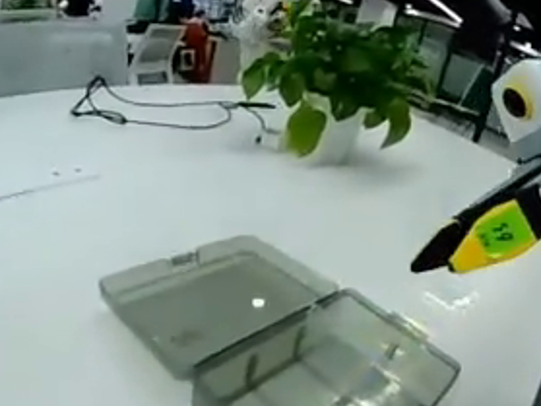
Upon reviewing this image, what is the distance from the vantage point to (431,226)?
2.053 feet

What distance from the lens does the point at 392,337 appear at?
0.971ft

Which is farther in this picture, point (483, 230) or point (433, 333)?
point (433, 333)

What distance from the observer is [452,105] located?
6.411ft

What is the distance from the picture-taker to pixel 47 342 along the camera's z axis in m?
0.259

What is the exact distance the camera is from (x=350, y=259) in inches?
18.26

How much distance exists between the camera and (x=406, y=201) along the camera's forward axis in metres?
0.707

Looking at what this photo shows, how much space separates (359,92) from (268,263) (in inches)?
17.13

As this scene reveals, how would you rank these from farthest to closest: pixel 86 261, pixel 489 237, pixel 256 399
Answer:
pixel 86 261 → pixel 256 399 → pixel 489 237

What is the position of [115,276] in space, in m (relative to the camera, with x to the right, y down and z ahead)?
(-0.122, 0.054, 0.300)

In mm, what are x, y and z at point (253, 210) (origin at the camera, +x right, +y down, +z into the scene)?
(-22, 10, 529)

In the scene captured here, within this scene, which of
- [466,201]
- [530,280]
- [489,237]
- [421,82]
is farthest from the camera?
[466,201]

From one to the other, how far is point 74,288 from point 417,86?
64.3 centimetres

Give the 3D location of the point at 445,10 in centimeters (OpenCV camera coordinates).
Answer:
(221.0, -264.3, 464.6)

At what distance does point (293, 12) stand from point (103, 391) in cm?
72.9

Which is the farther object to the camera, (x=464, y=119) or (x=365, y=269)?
(x=464, y=119)

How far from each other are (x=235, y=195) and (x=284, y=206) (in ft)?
0.223

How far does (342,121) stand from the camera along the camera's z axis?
73.6 centimetres

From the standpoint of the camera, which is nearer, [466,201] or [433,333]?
[433,333]

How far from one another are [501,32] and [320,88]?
1723 millimetres

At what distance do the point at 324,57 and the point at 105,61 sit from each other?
0.758m

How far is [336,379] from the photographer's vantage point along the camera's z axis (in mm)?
288

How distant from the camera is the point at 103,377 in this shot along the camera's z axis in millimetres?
245
